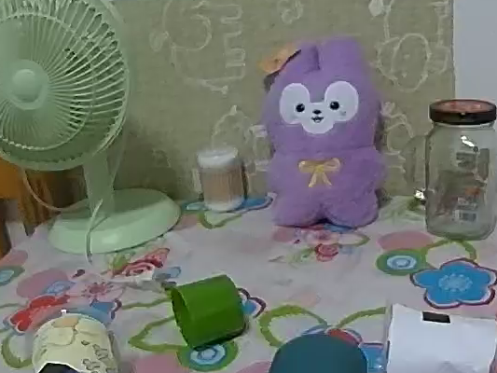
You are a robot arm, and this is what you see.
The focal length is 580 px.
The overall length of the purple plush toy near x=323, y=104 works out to 21.9 centimeters.
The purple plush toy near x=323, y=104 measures 12.1 centimeters across.
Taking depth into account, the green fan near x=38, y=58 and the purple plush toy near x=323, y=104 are 31.8 centimeters apart.
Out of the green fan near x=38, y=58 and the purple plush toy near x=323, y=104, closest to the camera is the green fan.
